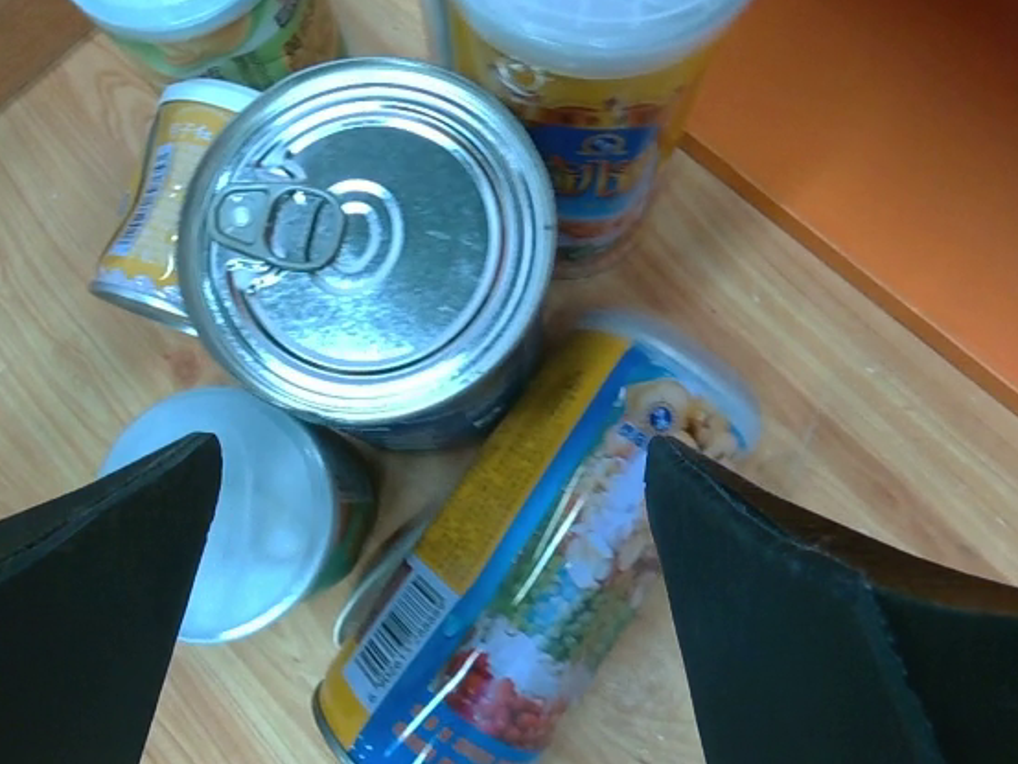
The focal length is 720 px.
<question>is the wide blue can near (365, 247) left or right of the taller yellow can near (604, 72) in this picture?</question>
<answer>left</answer>
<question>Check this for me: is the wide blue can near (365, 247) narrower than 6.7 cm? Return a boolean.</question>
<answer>false</answer>
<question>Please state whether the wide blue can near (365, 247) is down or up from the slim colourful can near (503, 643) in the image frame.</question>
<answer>up</answer>
